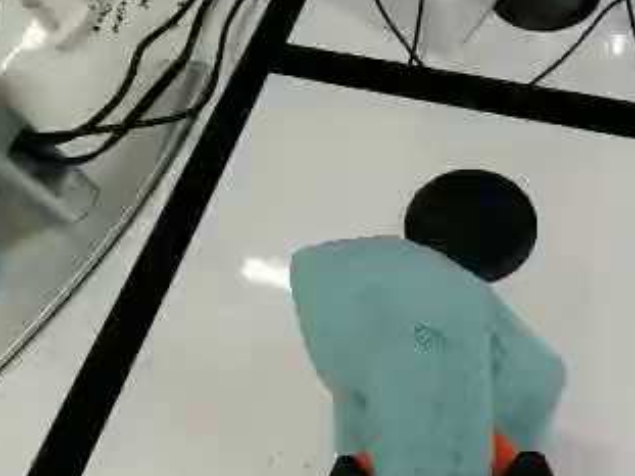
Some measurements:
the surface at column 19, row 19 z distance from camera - 62 cm
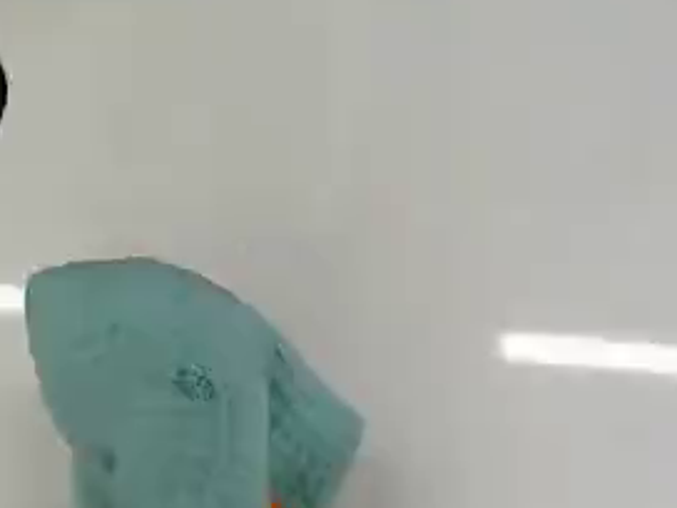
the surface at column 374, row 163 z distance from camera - 33 cm
